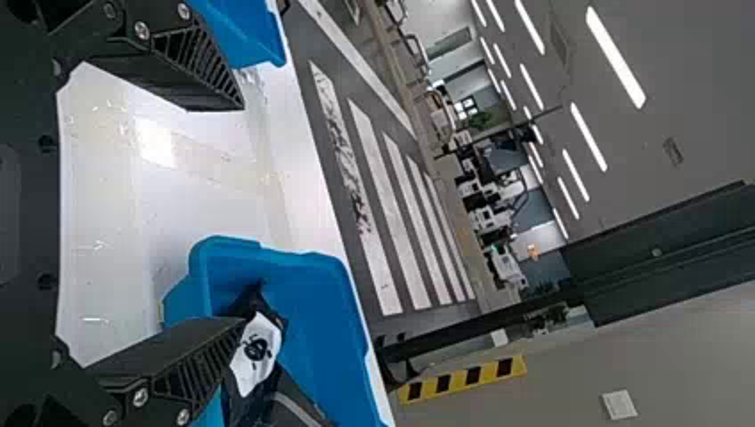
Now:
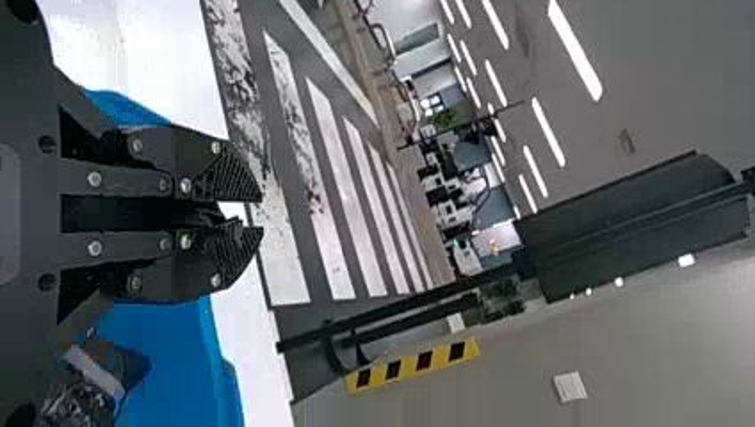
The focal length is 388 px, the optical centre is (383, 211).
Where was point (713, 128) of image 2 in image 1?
out of view
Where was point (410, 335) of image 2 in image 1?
[456, 349]
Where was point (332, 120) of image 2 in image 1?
[373, 139]
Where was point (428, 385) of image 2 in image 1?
[478, 399]
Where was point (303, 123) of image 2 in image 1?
[348, 146]
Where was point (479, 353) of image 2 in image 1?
[526, 370]
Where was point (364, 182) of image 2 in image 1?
[404, 196]
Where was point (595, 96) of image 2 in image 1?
[637, 103]
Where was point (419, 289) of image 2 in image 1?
[460, 298]
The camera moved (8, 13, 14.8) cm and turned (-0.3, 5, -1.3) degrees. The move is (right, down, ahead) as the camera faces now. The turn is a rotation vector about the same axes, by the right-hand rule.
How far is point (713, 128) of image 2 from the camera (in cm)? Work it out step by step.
Same point in image 1: out of view, so can't triangulate
Depth by eye ≈ 259.9 cm
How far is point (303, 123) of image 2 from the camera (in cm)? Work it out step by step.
Same point in image 1: (348, 146)
Lens distortion: small
With the camera's turn undone = (348, 146) rotated by (0.3, -5, 1.3) degrees = (315, 142)
Shift in y = 142 - 123 = 19 px
Pixels from centre = 142 - 211 = -69 px
Depth = (focal length · move down - pixels from centre · move ahead) / shift = (388 · 13 - (-69) · 14.8) / 19 = (5044 - (-1021.2)) / 19 = 6065.2 / 19 = 319.2 cm
